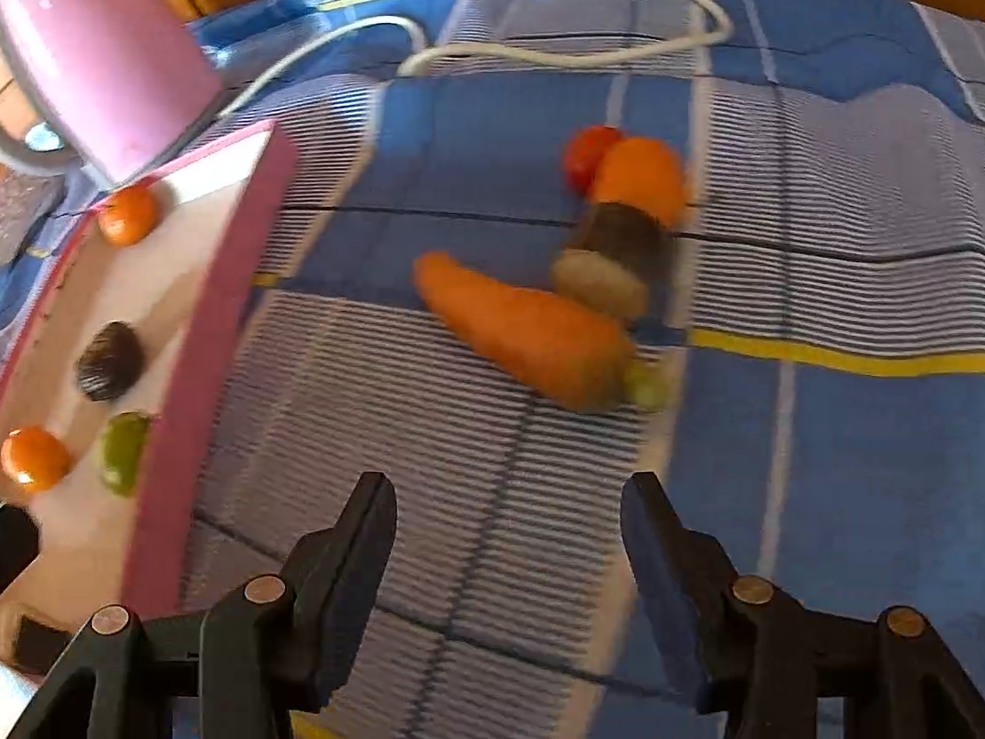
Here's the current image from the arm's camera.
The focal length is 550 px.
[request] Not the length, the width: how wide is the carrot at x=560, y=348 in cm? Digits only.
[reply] 2.8
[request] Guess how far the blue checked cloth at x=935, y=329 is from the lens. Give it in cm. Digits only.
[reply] 14.1
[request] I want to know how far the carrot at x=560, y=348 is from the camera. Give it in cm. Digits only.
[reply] 15.2
